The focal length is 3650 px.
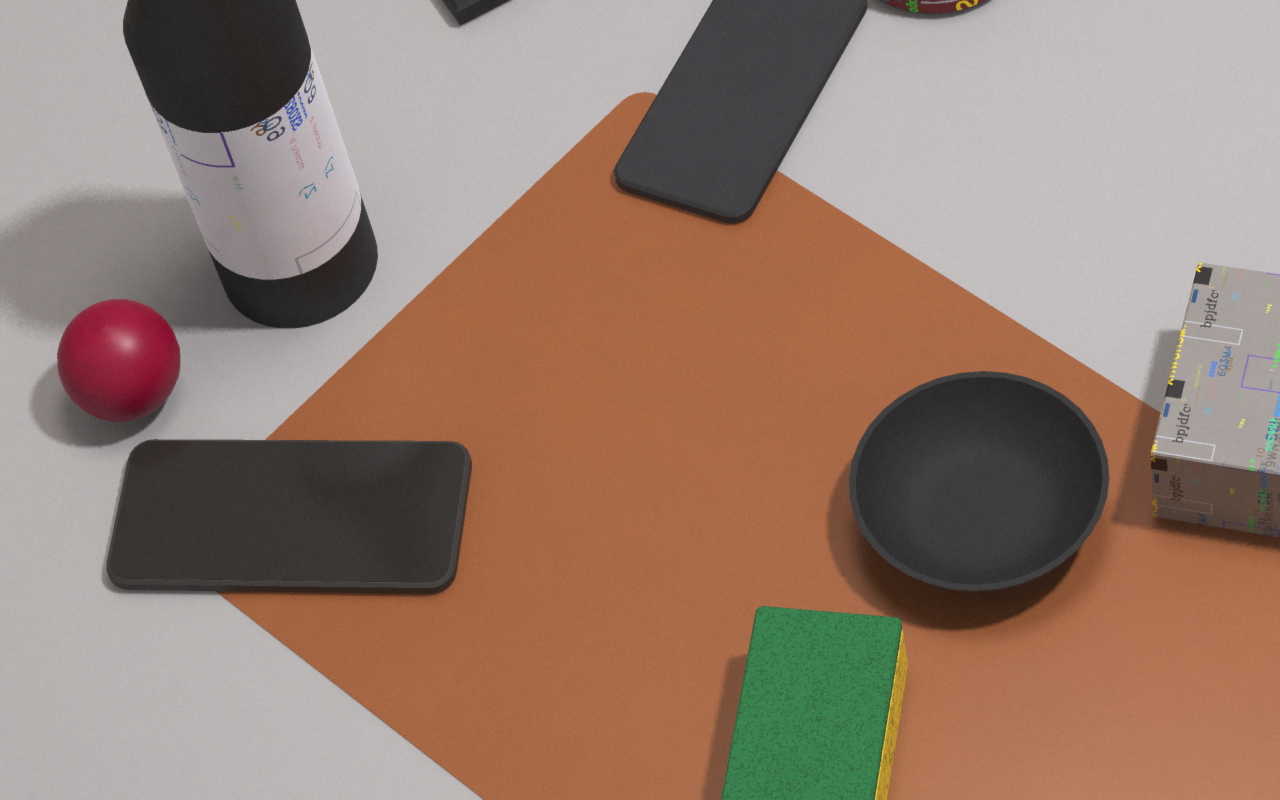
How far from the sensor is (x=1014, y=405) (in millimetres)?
1616

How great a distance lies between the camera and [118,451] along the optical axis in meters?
1.694

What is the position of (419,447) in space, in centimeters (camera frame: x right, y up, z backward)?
(-10.0, -2.2, -166.0)

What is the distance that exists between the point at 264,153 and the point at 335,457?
147 mm

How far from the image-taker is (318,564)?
5.356ft

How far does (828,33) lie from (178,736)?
46.6 centimetres

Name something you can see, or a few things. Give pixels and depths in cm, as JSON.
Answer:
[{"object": "ball", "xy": [118, 360], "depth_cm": 165.9}]

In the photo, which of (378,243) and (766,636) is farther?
(378,243)

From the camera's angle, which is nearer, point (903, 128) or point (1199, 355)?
point (1199, 355)

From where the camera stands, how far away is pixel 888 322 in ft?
5.489

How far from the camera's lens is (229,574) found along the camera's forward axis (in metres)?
1.636

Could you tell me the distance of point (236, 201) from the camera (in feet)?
5.373

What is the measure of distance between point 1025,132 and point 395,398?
323mm

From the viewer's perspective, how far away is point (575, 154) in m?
1.753

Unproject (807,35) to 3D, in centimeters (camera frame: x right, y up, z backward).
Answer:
(8.1, 17.6, -176.3)

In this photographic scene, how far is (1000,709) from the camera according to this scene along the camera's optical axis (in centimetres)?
155.3

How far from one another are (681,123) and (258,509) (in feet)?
0.918
